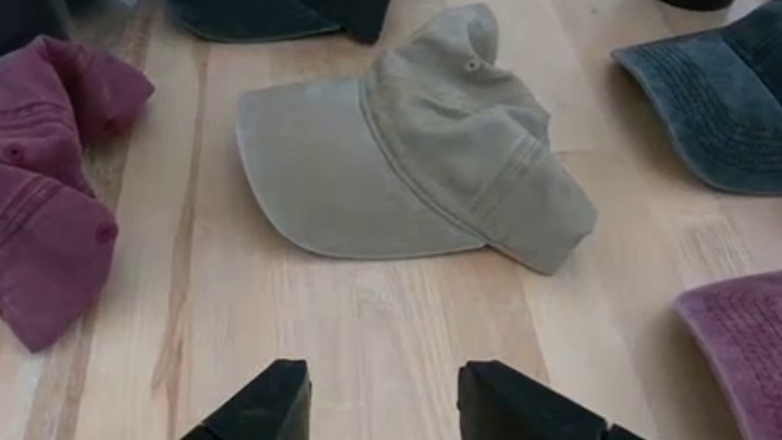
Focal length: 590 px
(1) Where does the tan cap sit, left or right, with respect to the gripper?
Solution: Right
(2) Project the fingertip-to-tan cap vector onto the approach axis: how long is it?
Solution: About 22.9 cm
